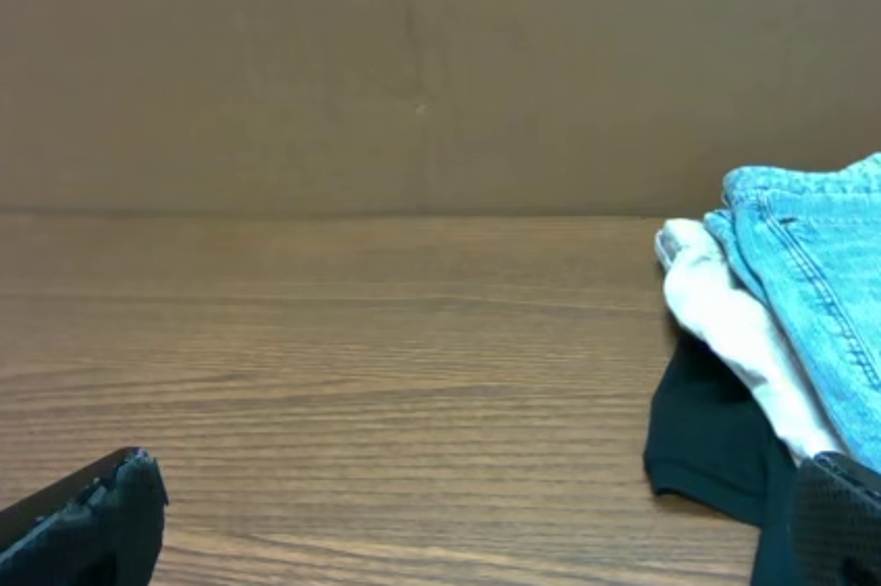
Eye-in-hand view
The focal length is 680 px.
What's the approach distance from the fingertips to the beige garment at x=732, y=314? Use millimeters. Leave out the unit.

266

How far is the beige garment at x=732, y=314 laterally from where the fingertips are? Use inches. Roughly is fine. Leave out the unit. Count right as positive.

6

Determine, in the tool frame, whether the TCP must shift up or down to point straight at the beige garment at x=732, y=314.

down

